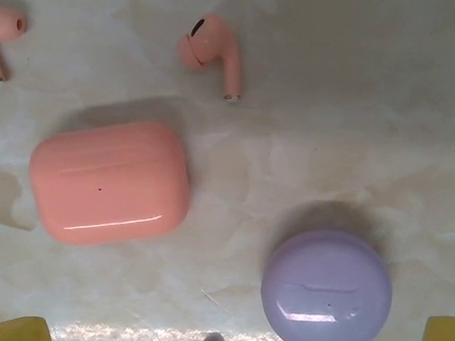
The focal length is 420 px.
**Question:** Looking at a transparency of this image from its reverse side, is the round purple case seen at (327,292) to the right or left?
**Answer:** Left

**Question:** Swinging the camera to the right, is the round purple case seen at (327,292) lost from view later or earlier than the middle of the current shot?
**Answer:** Later

